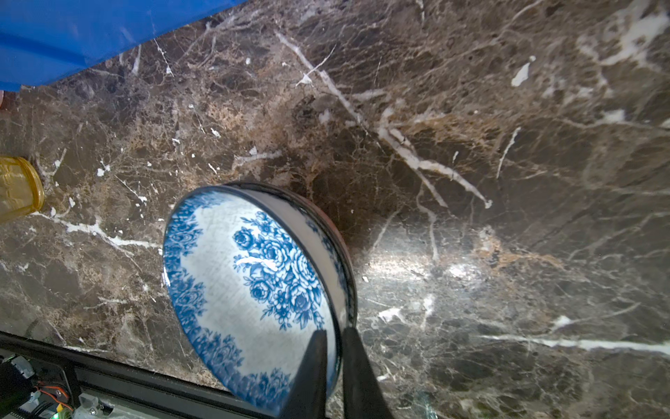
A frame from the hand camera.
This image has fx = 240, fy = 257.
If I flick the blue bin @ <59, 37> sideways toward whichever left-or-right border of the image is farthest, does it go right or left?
Right.
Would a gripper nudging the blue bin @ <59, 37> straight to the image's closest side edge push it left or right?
Left.
